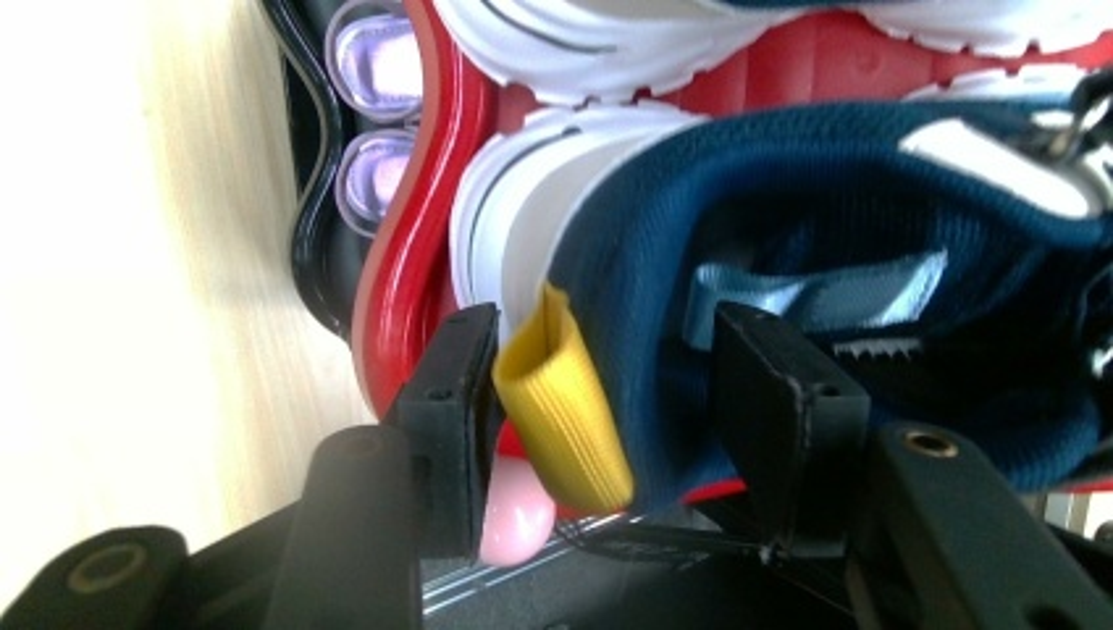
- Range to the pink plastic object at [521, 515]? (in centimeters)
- The depth is 15.9 centimetres.
